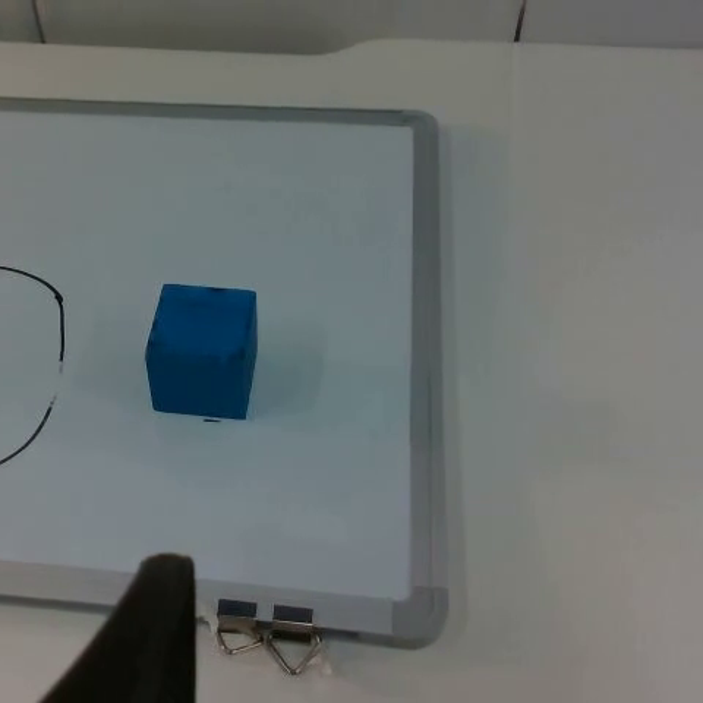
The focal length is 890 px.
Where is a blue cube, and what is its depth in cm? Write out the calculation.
Pixel: (201, 353)
Edges: (196, 415), (206, 287)
Apparent size = sqrt((206 - 196)^2 + (415 - 287)^2) = 128 px
True size ≈ 6.9 cm
Distance from the camera = focal length * true size / apparent size = 890 * 6.9 / 128 = 48.0 cm
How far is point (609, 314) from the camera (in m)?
0.524
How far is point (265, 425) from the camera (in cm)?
47.7
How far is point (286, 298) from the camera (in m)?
0.536
